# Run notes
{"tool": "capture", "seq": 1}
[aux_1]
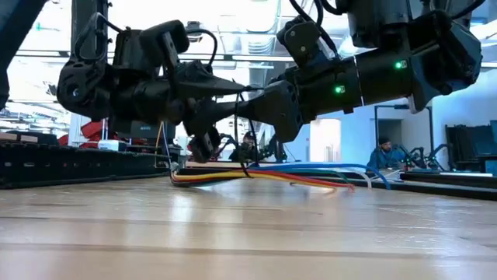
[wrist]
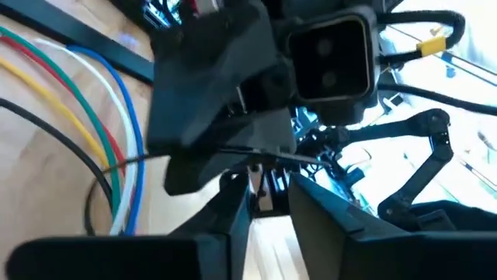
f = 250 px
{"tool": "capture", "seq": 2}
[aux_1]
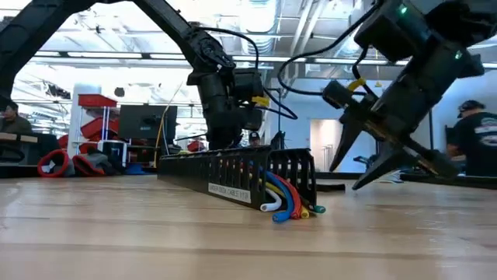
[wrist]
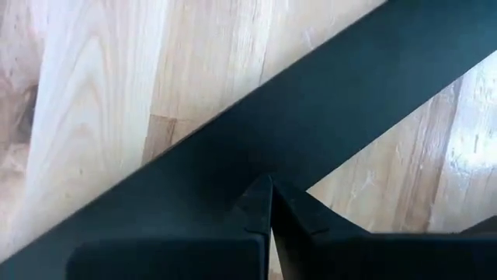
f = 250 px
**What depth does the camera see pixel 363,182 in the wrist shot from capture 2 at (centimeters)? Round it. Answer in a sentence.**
The image puts pixel 363,182 in the wrist shot from capture 2 at a depth of 13 cm.

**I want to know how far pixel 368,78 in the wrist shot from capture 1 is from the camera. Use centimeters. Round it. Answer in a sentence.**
The range from the camera to pixel 368,78 in the wrist shot from capture 1 is 14 cm.

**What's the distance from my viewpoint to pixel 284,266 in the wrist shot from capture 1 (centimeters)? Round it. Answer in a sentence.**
Pixel 284,266 in the wrist shot from capture 1 is at a depth of 31 cm.

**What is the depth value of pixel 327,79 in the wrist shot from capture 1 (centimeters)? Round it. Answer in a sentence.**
The camera depth at pixel 327,79 in the wrist shot from capture 1 is 15 cm.

